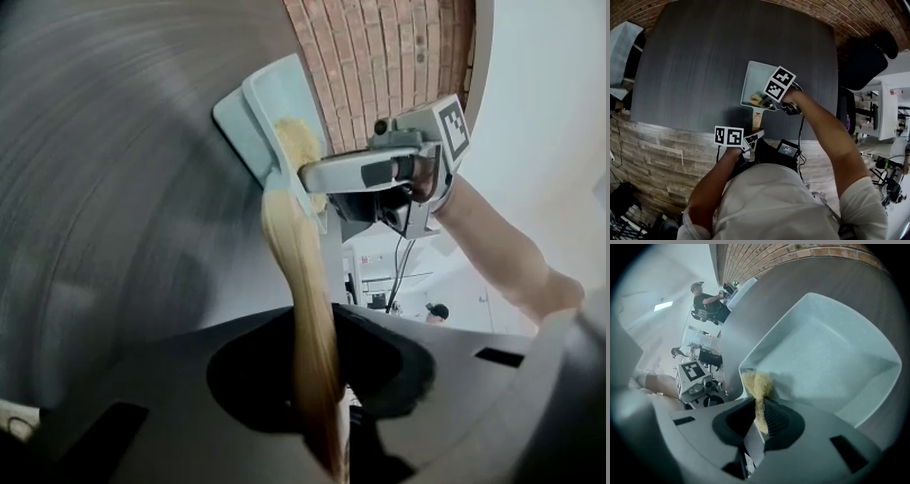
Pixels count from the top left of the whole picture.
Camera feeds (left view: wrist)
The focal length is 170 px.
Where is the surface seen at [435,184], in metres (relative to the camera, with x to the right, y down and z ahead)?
(0.119, -0.049, 0.122)

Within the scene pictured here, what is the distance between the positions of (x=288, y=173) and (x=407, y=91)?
0.799m

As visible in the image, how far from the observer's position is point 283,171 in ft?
0.358

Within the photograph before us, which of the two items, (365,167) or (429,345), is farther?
(365,167)

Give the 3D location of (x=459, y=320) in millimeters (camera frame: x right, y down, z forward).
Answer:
(2999, 1636, 2457)

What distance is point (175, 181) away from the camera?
64 millimetres

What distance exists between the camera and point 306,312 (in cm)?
8.3

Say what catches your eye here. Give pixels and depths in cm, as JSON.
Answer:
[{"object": "sponge", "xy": [297, 144], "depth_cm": 11.5}, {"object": "pan", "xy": [254, 108], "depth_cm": 7.2}]

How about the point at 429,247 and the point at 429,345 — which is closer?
the point at 429,345

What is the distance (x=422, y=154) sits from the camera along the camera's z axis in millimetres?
120

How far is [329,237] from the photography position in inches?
16.39

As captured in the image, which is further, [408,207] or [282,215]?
[408,207]

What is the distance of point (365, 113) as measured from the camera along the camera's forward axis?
59.2 centimetres

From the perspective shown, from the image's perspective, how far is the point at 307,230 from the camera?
99mm

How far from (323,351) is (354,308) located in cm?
3.1

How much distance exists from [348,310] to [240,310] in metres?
0.065

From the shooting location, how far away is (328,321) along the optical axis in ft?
0.272

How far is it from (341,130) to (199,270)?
2.737ft
